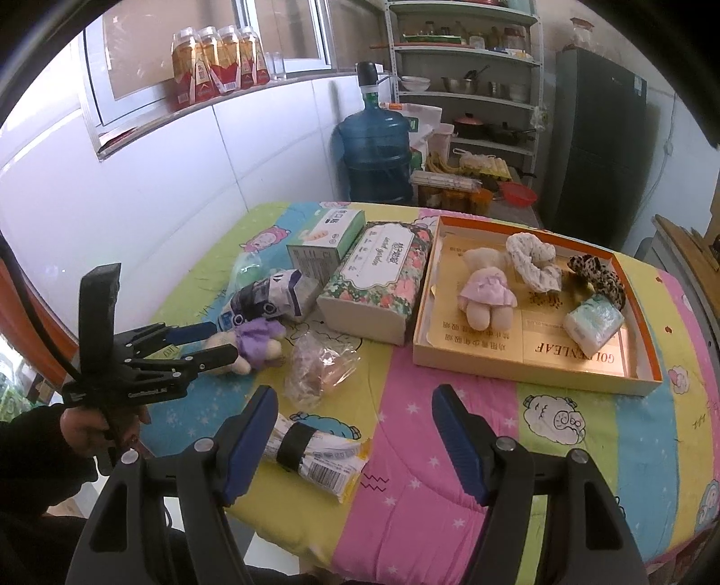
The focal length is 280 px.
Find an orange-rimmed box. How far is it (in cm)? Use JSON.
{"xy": [536, 352], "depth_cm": 23.8}
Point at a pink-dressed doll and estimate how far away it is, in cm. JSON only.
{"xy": [486, 299], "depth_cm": 24.6}
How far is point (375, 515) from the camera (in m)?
0.171
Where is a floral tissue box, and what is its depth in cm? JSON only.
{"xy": [368, 299], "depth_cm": 24.2}
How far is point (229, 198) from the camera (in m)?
0.507
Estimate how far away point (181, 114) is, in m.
0.319
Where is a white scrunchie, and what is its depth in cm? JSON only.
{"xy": [526, 250], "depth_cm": 27.7}
